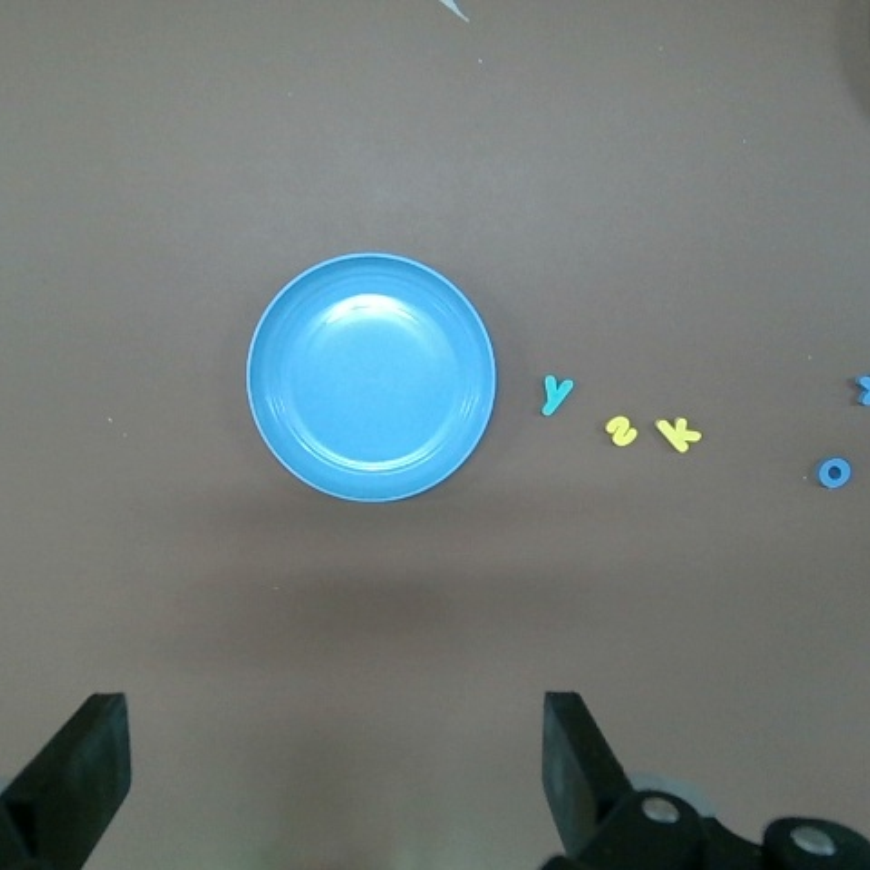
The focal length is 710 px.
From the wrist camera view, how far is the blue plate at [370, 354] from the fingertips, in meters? 0.428 meters from the fingertips.
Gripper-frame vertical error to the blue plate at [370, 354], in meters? The gripper should go 0.098 meters up.
